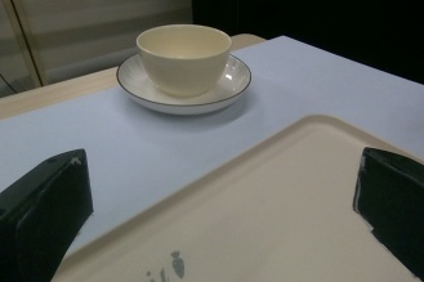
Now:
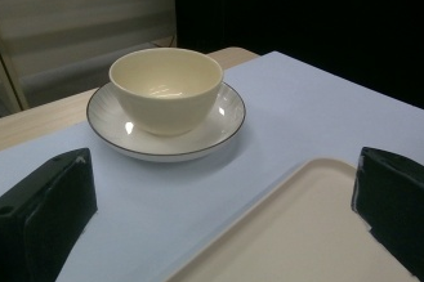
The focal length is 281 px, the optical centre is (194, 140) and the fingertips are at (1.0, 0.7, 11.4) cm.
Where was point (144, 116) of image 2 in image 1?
[165, 77]
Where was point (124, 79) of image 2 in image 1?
[148, 45]
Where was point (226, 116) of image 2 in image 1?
[233, 80]
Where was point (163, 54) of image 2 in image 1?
[181, 28]
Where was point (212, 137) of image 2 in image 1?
[221, 96]
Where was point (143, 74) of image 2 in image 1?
[164, 43]
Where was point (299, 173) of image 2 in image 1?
[297, 124]
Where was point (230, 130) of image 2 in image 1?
[237, 89]
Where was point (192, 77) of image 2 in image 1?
[205, 49]
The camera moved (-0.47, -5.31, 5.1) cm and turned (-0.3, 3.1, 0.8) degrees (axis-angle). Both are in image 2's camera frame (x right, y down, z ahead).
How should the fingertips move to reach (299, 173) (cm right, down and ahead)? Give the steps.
In image 1: (297, 124)
Lens distortion: small
Without the rotation = (297, 124) rotated by (0.3, -3.1, -0.8) degrees = (280, 122)
Parallax in y = 122 − 173 = -51 px
Pixels from centre = 122 − 140 = -18 px
Depth = (focal length × move down − pixels from centre × move ahead) ÷ parallax = (281 × (-5.31) − (-18) × 5.1) ÷ (-51) = (-1492.11 − (-91.8)) ÷ (-51) = -1400.31 ÷ (-51) = 27.5 cm
Right of the camera = (x − centre x) × depth ÷ focal length = (299 − 194) × 27.5 ÷ 281 = 10.3 cm
Down from the camera = (y − centre y) × depth ÷ focal length = (173 − 140) × 27.5 ÷ 281 = 3.2 cm
Offset = (right, down, depth) − fingertips = (10.3, 3.2, 27.5) − (1.0, 0.7, 11.4) = (9.3, 2.5, 16.1) cm
Between the fingers? no
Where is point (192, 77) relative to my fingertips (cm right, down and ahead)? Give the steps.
In image 1: (205, 49)
Lens distortion: small
Without the rotation = (205, 49) rotated by (0.3, -3.1, -0.8) degrees = (189, 47)
Parallax in y = 47 − 77 = -30 px
Pixels from centre = 47 − 140 = -93 px
Depth = (focal length × move down − pixels from centre × move ahead) ÷ parallax = (281 × (-5.31) − (-93) × 5.1) ÷ (-30) = (-1492.11 − (-474.3)) ÷ (-30) = -1017.81 ÷ (-30) = 33.9 cm
Right of the camera = (x − centre x) × depth ÷ focal length = (192 − 194) × 33.9 ÷ 281 = -0.2 cm
Down from the camera = (y − centre y) × depth ÷ focal length = (77 − 140) × 33.9 ÷ 281 = -7.6 cm
Offset = (right, down, depth) − fingertips = (-0.2, -7.6, 33.9) − (1.0, 0.7, 11.4) = (-1.2, -8.3, 22.5) cm
Between the fingers? no
